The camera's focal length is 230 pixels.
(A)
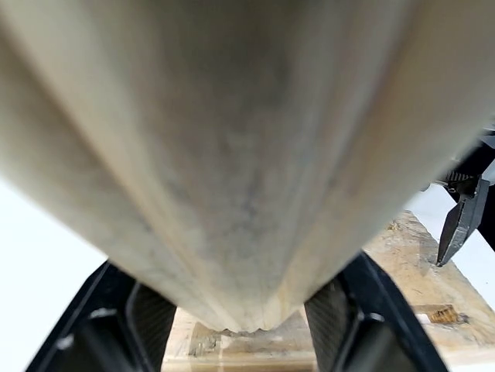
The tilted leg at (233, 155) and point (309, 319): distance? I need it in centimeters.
6.2 centimeters.
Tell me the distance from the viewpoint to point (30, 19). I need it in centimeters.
3.4 centimeters.
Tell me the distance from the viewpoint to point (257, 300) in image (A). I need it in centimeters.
6.9 centimeters.
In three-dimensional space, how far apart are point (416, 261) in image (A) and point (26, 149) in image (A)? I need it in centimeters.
22.1 centimeters.
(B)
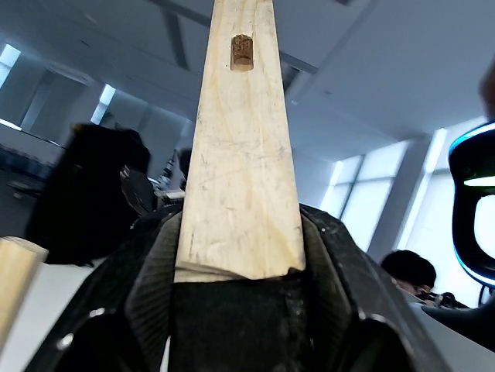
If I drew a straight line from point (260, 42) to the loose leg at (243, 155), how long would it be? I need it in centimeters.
6.8 centimeters.
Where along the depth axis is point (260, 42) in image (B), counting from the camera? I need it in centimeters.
11.8 centimeters.
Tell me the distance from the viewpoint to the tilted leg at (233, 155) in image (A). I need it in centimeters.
4.1 centimeters.
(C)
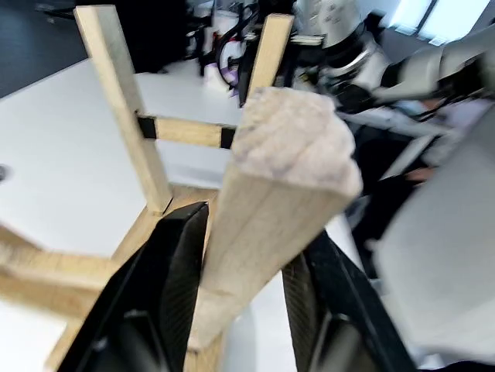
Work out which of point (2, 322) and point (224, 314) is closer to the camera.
Point (224, 314).
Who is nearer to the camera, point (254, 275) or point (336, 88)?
Point (254, 275).
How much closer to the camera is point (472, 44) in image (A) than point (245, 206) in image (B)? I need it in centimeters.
4.4 centimeters.
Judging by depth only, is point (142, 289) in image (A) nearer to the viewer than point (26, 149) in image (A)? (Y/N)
N.
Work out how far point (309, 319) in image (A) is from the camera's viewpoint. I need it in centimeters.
7.6 centimeters.
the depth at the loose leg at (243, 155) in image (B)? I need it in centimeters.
9.1 centimeters.
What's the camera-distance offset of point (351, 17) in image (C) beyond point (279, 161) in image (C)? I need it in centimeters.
24.4 centimeters.
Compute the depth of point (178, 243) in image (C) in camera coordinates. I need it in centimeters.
6.5 centimeters.
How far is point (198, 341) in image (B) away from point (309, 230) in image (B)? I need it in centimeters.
4.4 centimeters.
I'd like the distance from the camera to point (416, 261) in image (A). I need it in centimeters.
17.6 centimeters.
